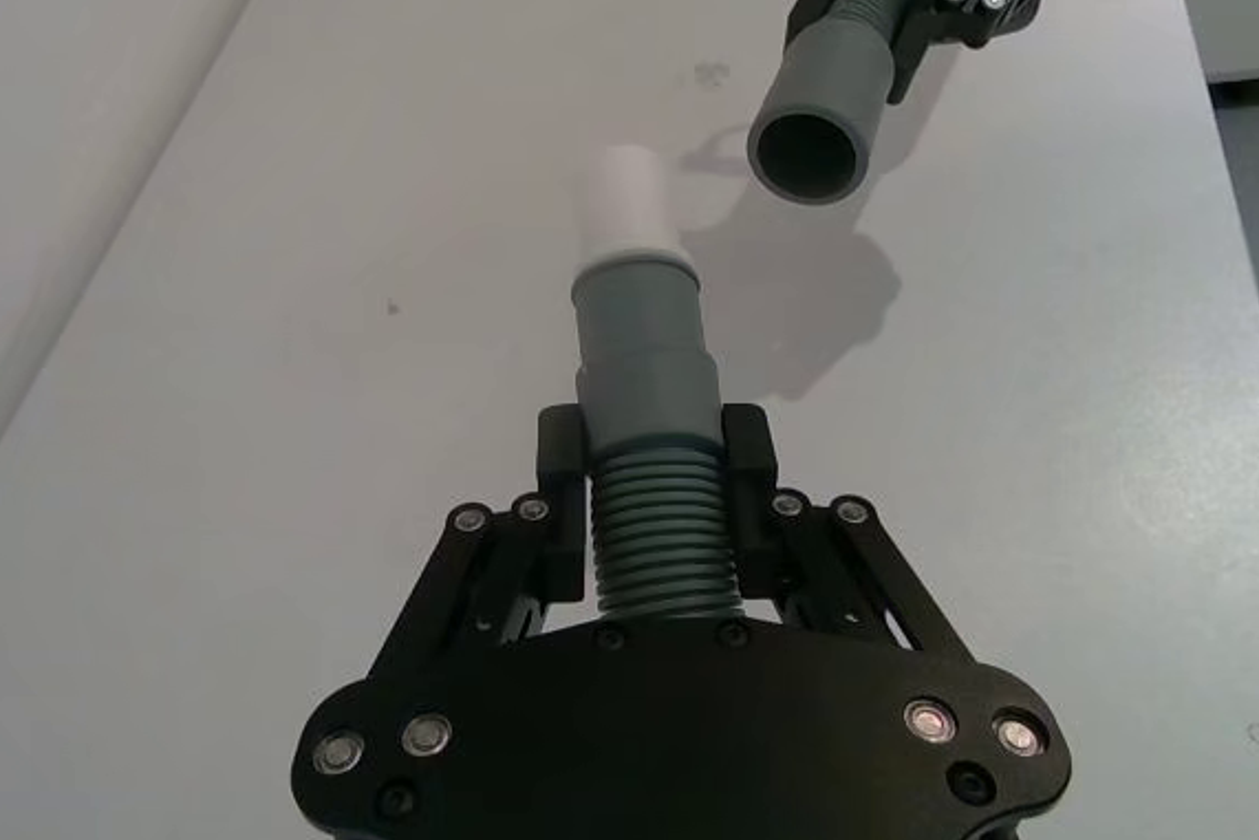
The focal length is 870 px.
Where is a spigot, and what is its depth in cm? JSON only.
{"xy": [629, 201], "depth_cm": 17.2}
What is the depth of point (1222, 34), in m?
1.135
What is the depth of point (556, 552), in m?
0.143
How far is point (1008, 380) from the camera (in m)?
0.299
